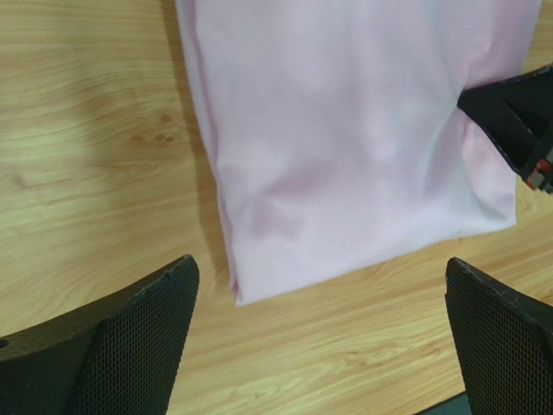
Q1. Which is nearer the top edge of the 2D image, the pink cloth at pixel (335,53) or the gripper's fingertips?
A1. The pink cloth at pixel (335,53) is closer to the top edge than the gripper's fingertips.

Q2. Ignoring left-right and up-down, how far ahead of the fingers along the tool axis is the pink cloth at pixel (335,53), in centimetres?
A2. 14.6 cm from the fingertips.

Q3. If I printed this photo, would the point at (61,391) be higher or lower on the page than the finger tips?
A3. In the photo, the point at (61,391) appears lower than the finger tips.

